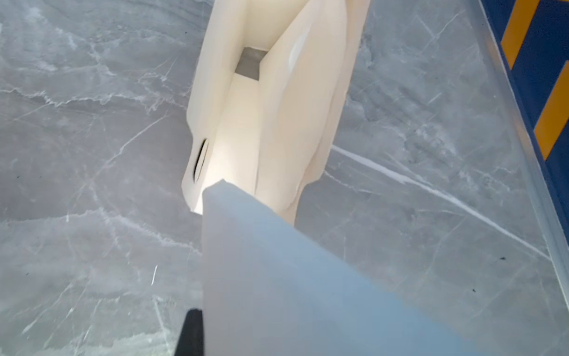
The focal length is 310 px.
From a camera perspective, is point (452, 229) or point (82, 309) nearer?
point (82, 309)

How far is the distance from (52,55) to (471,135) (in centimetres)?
32.5

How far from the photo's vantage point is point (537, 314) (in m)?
0.271

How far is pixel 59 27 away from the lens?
20.3 cm

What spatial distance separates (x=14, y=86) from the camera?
7.51 inches

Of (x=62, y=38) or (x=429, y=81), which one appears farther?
(x=429, y=81)

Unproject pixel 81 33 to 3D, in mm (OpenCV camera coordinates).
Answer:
(-156, -104, 207)

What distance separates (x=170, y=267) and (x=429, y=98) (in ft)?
0.748

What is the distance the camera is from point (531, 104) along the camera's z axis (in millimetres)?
341

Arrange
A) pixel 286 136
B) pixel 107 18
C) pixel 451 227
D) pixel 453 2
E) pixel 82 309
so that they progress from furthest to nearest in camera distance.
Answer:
pixel 453 2
pixel 451 227
pixel 107 18
pixel 82 309
pixel 286 136

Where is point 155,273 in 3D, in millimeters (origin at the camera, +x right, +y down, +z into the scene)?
(-88, 61, 206)

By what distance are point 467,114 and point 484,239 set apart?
0.284 feet

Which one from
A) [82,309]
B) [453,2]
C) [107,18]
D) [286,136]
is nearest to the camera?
[286,136]

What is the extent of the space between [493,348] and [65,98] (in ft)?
1.116

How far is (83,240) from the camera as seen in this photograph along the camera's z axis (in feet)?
0.642

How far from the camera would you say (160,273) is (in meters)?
0.207

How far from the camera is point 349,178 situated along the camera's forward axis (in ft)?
0.814

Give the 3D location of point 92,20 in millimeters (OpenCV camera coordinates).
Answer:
(-149, -115, 210)

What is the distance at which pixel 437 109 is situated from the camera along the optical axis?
272mm

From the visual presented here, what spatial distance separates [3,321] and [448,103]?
35.1cm

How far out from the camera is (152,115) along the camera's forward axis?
215 millimetres

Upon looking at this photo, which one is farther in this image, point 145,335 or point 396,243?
point 396,243

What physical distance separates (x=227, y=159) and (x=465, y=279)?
0.183m
